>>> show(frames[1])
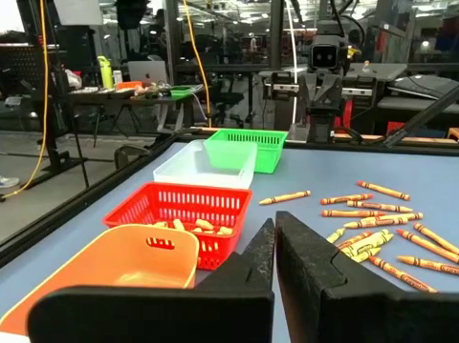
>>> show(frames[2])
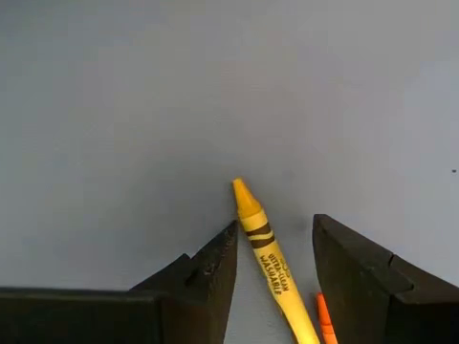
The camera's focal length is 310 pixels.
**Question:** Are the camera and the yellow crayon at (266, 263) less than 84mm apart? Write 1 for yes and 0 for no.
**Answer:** 0

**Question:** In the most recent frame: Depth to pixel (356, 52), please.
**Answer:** 119mm

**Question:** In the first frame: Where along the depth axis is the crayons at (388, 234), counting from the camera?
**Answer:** 397mm

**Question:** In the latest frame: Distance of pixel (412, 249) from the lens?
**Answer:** 123mm

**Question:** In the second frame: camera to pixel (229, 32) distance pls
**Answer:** 110mm

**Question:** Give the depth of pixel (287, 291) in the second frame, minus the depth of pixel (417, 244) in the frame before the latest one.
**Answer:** -267mm

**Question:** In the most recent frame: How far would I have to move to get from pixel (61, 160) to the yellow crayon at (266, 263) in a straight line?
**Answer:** 76mm

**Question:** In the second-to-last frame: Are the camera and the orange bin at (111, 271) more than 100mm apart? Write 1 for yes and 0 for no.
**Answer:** 1

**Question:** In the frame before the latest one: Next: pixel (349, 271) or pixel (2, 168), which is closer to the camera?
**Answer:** Pixel (349, 271)

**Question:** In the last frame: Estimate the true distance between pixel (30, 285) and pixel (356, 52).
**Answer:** 141mm

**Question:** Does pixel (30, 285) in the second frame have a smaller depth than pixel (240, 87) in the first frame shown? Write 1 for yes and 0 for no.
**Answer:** 1

